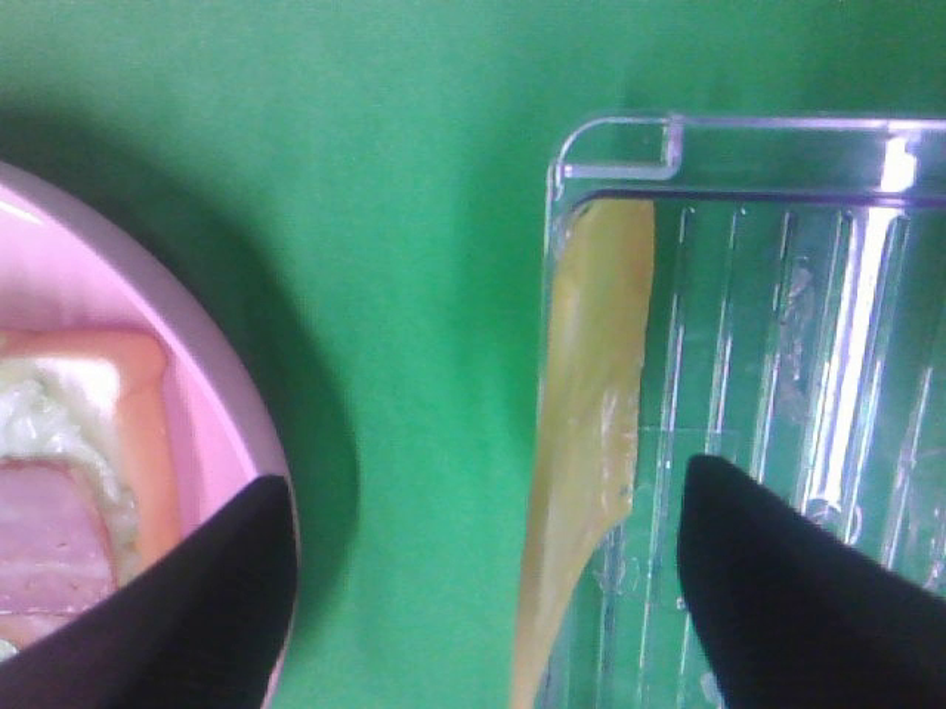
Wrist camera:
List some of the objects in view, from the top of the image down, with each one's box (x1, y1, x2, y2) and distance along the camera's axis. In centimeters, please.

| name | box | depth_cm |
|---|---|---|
| clear plastic container | [537, 115, 946, 709] | 17.7 |
| pink plate | [0, 162, 288, 533] | 20.4 |
| sandwich | [0, 329, 182, 659] | 18.9 |

